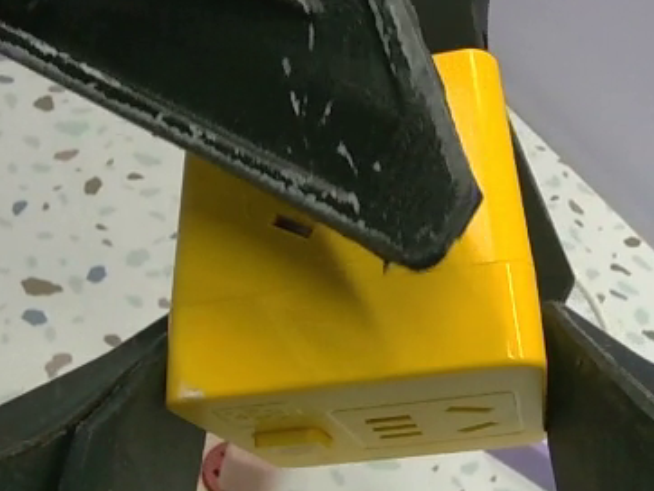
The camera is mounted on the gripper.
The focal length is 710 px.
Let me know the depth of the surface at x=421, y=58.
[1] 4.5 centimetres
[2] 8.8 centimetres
2

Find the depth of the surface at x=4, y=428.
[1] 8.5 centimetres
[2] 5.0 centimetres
1

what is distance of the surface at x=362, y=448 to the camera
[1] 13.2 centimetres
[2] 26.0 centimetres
1

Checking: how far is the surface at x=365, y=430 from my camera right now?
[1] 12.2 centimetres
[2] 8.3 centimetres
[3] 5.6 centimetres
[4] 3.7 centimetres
1

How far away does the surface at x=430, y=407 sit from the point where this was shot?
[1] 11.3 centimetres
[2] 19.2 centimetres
1

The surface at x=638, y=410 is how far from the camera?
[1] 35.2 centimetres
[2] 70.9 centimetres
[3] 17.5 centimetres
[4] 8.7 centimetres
4

